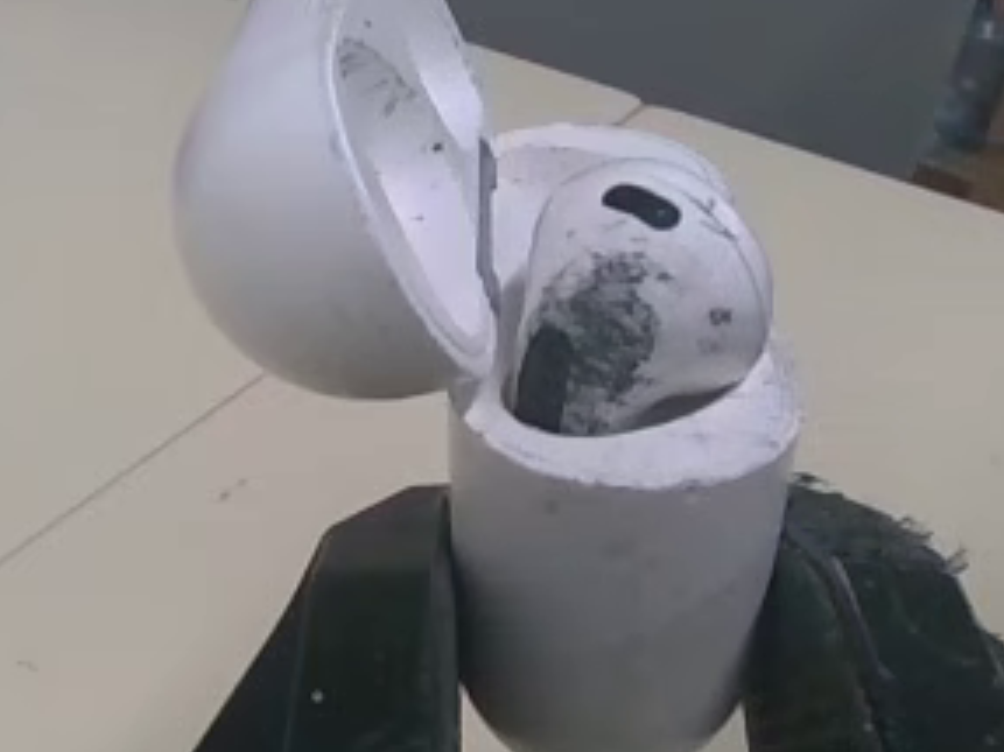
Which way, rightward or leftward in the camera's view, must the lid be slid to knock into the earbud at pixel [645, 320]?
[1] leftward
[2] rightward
[2]
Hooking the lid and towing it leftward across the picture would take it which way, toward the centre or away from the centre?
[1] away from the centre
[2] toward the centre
[1]
